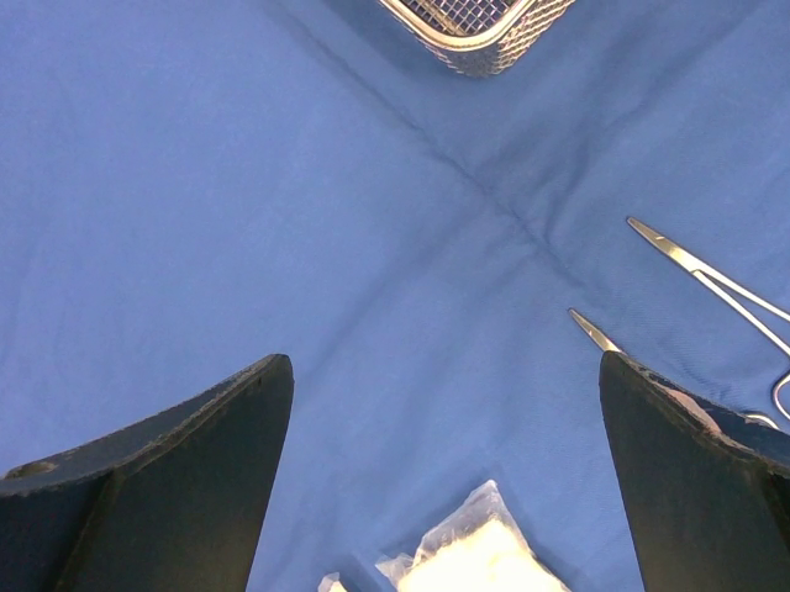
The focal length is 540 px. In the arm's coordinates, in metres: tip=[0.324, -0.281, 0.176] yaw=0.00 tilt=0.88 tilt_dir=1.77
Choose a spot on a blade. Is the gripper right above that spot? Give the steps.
Blade: at (585, 326)
Spot straight below the gripper: (510, 322)
Gap right in the image ≈ 0.041 m
Gap up in the image ≈ -0.002 m
Image right, in the arm's axes = (cos(yaw), sin(yaw)) = (cos(0.00), sin(0.00)) = (1.000, 0.000)
Image up, in the arm's axes = (-sin(yaw), cos(yaw)) = (0.000, 1.000)
Move = gap right × image right + gap up × image up = 0.041 × (1.000, 0.000) + (-0.002) × (0.000, 1.000) = (0.041, -0.002) m
Target = tip + move = (0.324, -0.281) + (0.041, -0.002) = (0.365, -0.283) m
Length of the move = √(0.041² + (-0.002)²) = 0.041 m
Lined up (within 0.02 m)? 0.041 ≥ 0.02, so no
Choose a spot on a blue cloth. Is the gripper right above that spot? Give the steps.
Blue cloth: at (228, 188)
Spot straight below the gripper: (510, 322)
Gap right in the image ≈ -0.176 m
Gap up in the image ≈ 0.082 m
Image right, in the arm's axes = (cos(yaw), sin(yaw)) = (cos(0.00), sin(0.00)) = (1.000, 0.000)
Image up, in the arm's axes = (-sin(yaw), cos(yaw)) = (0.000, 1.000)
Move = gap right × image right + gap up × image up = -0.176 × (1.000, 0.000) + 0.082 × (0.000, 1.000) = (-0.176, 0.082) m
Target = tip + move = (0.324, -0.281) + (-0.176, 0.082) = (0.148, -0.199) m
Length of the move = √((-0.176)² + 0.082²) = 0.194 m
Lined up (within 0.02 m)? 0.194 ≥ 0.02, so no
